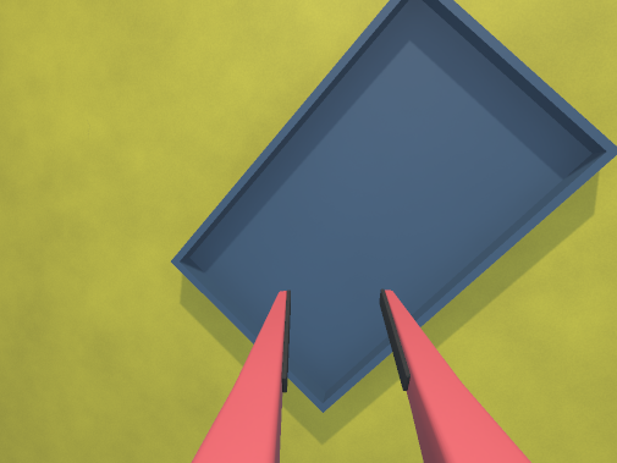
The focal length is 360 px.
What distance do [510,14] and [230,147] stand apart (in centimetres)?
13.7

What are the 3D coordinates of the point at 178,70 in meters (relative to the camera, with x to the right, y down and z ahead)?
(-0.066, -0.082, 0.182)

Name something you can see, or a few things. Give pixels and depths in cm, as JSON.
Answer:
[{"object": "tray", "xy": [391, 189], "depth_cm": 16.7}]

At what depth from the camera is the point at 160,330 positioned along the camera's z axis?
205 millimetres

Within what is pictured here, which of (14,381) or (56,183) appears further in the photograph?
(14,381)

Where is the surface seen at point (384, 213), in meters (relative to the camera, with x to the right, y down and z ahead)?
(0.036, -0.009, 0.169)

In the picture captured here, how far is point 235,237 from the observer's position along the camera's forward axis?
18.5 centimetres

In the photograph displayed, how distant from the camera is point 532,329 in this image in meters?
0.166

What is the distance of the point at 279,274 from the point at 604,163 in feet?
0.479

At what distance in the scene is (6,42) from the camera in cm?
19.9

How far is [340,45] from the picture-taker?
0.165 meters

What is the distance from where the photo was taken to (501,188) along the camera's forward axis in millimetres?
157

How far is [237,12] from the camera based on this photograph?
172 millimetres

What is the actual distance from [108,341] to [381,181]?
0.183m

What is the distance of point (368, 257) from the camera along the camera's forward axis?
17.3 cm

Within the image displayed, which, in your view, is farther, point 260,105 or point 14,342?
point 14,342

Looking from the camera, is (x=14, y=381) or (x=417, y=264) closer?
(x=417, y=264)

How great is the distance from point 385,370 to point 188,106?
0.168 metres
